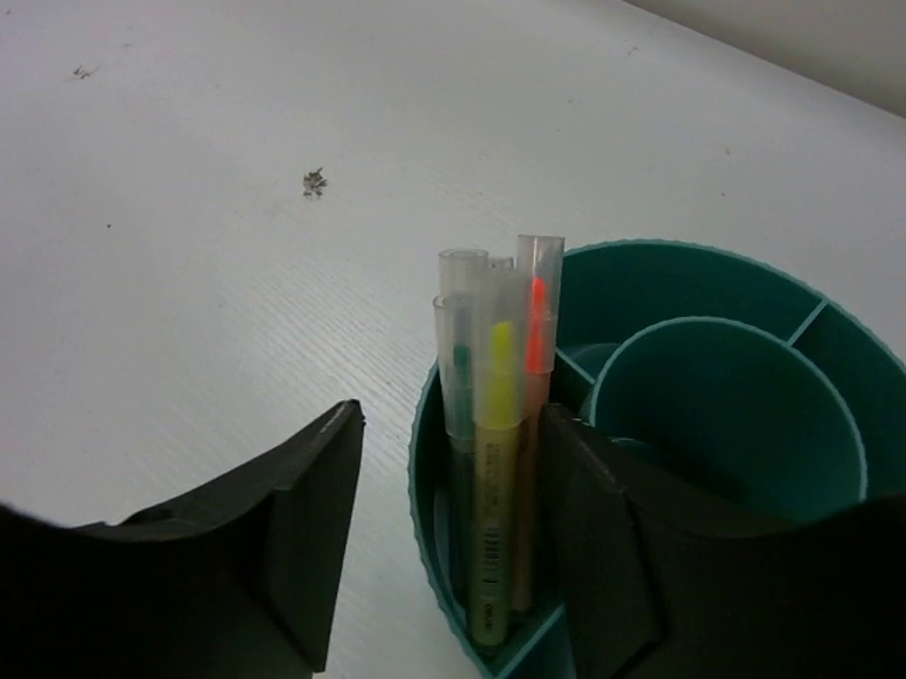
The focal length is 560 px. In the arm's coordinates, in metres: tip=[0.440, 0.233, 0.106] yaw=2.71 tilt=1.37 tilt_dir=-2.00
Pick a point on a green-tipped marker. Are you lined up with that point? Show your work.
Green-tipped marker: at (457, 375)
Spot straight below the gripper: (448, 415)
Gap right in the picture ≈ 0.003 m
Gap up in the picture ≈ 0.006 m
Picture right, in the arm's axes = (cos(yaw), sin(yaw)) = (cos(2.71), sin(2.71)) = (-0.908, 0.418)
Picture up, in the arm's axes = (-sin(yaw), cos(yaw)) = (-0.418, -0.908)
Move = gap right × picture right + gap up × picture up = 0.003 × (-0.908, 0.418) + 0.006 × (-0.418, -0.908) = (-0.005, -0.004) m
New position = tip + move = (0.440, 0.233) + (-0.005, -0.004) = (0.435, 0.229) m
Length of the move = √((-0.005)² + (-0.004)²) = 0.006 m
Lined up (within 0.02 m)? 0.006 < 0.02, so yes
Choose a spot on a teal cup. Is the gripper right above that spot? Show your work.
Teal cup: at (736, 410)
Spot straight below the gripper: (448, 415)
Gap right in the picture ≈ 0.080 m
Gap up in the picture ≈ 0.003 m
Picture right, in the arm's axes = (cos(yaw), sin(yaw)) = (cos(2.71), sin(2.71)) = (-0.908, 0.418)
Picture up, in the arm's axes = (-sin(yaw), cos(yaw)) = (-0.418, -0.908)
Move = gap right × picture right + gap up × picture up = 0.080 × (-0.908, 0.418) + 0.003 × (-0.418, -0.908) = (-0.074, 0.031) m
New position = tip + move = (0.440, 0.233) + (-0.074, 0.031) = (0.366, 0.264) m
Length of the move = √((-0.074)² + 0.031²) = 0.080 m
Lined up (within 0.02 m)? 0.080 ≥ 0.02, so no
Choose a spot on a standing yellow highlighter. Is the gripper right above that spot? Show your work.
Standing yellow highlighter: at (497, 410)
Spot straight below the gripper: (448, 415)
Gap right in the picture ≈ 0.012 m
Gap up in the picture ≈ -0.004 m
Picture right, in the arm's axes = (cos(yaw), sin(yaw)) = (cos(2.71), sin(2.71)) = (-0.908, 0.418)
Picture up, in the arm's axes = (-sin(yaw), cos(yaw)) = (-0.418, -0.908)
Move = gap right × picture right + gap up × picture up = 0.012 × (-0.908, 0.418) + (-0.004) × (-0.418, -0.908) = (-0.009, 0.009) m
New position = tip + move = (0.440, 0.233) + (-0.009, 0.009) = (0.431, 0.242) m
Length of the move = √((-0.009)² + 0.009²) = 0.013 m
Lined up (within 0.02 m)? 0.013 < 0.02, so yes
